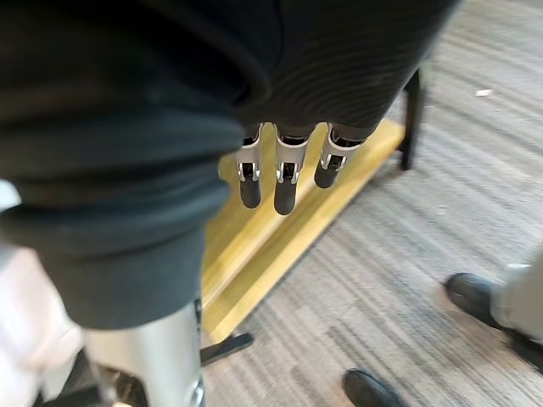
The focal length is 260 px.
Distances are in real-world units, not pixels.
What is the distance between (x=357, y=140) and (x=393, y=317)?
0.472 metres

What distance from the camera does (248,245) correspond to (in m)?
0.333

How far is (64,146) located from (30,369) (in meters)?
0.251

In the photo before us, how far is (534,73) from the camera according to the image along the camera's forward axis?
1.494 feet

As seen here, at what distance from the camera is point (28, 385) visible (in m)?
0.190

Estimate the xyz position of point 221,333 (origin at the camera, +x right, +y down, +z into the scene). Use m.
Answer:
(-0.086, 0.236, 0.501)

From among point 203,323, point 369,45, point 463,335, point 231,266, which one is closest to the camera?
point 369,45

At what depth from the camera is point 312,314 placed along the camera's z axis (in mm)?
536

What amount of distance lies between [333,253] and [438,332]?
0.730 feet

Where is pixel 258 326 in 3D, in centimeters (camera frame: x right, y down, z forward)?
(-1.5, 25.7, 58.0)

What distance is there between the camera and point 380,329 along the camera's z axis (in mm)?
480

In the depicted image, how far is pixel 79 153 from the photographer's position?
4.3cm

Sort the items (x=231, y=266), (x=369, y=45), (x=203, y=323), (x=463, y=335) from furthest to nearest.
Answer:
(x=203, y=323) > (x=463, y=335) > (x=231, y=266) > (x=369, y=45)

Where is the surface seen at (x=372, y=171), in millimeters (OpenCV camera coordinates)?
(192, -75, 459)

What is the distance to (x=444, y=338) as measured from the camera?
0.437 m

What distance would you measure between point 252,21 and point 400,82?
42mm

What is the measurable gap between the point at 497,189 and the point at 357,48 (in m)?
0.556

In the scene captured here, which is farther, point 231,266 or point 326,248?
point 326,248

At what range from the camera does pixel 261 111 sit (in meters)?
0.071

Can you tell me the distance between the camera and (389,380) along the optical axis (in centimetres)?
45.9

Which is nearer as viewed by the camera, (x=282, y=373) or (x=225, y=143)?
(x=225, y=143)

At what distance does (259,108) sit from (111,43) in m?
0.039

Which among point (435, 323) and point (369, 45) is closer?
point (369, 45)
